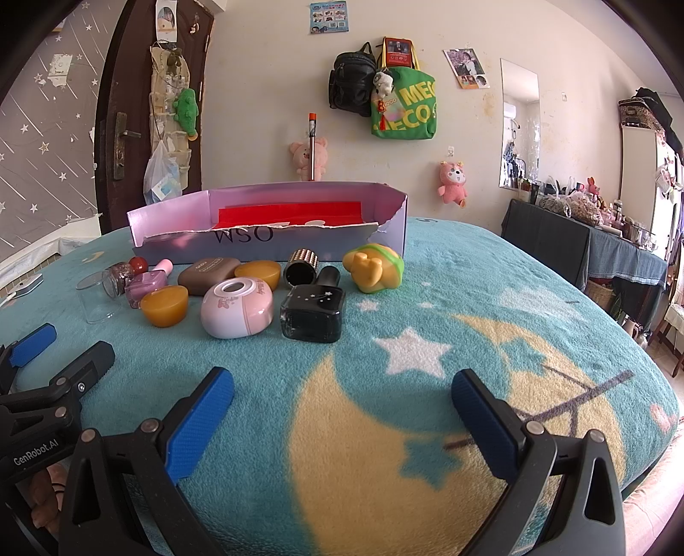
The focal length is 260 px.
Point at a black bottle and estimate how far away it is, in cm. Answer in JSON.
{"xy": [312, 307], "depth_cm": 13.5}
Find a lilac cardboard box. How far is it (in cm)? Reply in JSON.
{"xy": [191, 242], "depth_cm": 23.0}
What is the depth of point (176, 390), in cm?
10.1
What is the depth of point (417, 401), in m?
0.104
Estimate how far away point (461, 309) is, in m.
0.172
